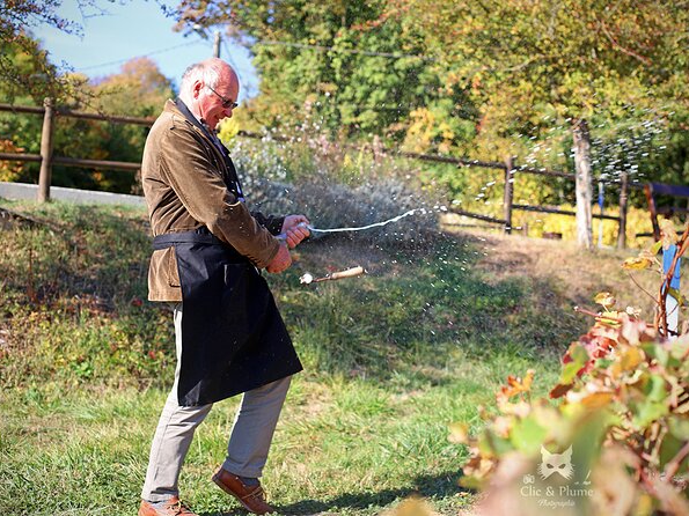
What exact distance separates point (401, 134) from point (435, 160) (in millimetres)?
6179

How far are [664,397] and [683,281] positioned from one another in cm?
960

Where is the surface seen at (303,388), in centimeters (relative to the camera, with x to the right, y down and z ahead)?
(-27, 87, 553)

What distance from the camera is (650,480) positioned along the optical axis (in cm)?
131

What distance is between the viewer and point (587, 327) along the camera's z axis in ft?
25.2

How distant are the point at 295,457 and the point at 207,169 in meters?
1.79

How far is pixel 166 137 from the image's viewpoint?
3.13m

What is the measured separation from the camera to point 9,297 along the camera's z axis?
6.08m

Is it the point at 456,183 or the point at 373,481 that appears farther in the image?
the point at 456,183

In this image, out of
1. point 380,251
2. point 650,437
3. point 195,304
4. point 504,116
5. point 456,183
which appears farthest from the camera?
point 456,183

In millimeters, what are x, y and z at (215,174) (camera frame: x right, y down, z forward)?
(-489, -319, 3138)

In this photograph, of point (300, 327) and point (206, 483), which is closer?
point (206, 483)

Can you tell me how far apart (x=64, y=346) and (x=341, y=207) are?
3.91 m

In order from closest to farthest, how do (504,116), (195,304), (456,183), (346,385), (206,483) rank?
(195,304) < (206,483) < (346,385) < (504,116) < (456,183)

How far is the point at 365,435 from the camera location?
4.66 metres

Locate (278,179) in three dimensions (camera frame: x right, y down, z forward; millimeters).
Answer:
(-762, -902, 9527)

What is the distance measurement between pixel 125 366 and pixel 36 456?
1.71 m

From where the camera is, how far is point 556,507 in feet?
3.31

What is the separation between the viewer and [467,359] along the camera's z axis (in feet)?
21.7

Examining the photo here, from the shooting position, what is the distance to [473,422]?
484 cm

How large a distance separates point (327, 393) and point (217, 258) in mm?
2502

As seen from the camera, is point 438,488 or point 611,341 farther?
point 438,488

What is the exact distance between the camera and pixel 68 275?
6.67 metres
